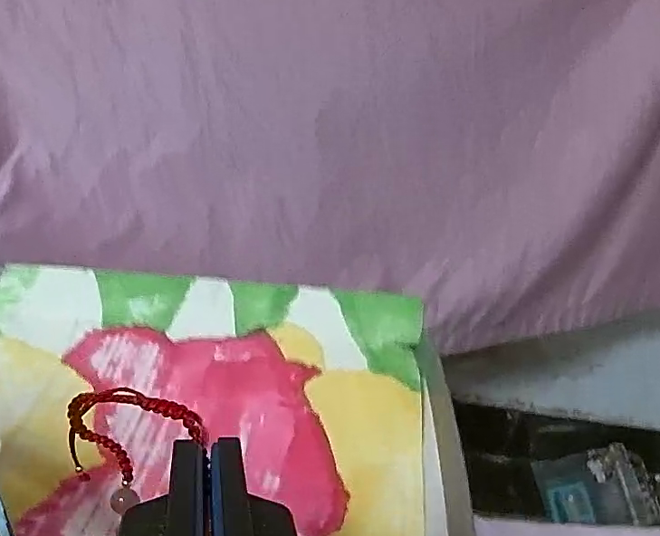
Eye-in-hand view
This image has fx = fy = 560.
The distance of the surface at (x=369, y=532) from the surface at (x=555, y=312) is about 0.85 m.
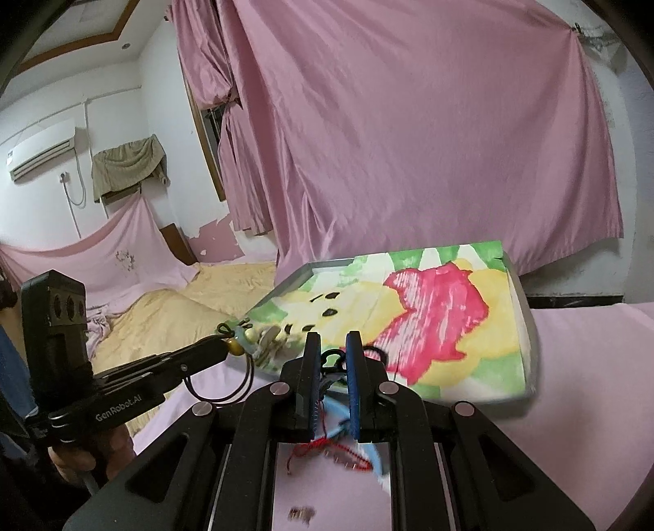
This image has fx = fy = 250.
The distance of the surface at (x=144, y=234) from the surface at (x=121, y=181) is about 0.58 m.
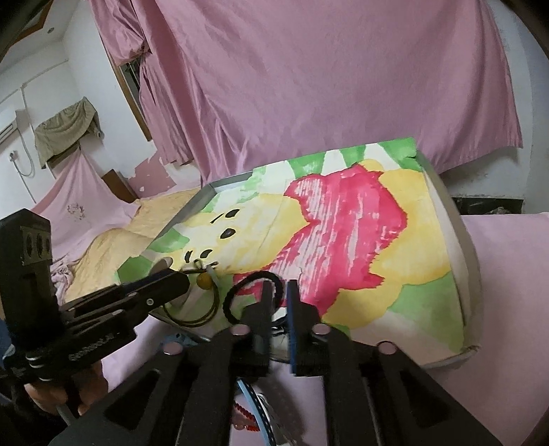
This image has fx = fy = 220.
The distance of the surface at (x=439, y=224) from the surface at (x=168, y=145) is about 1.64 m.
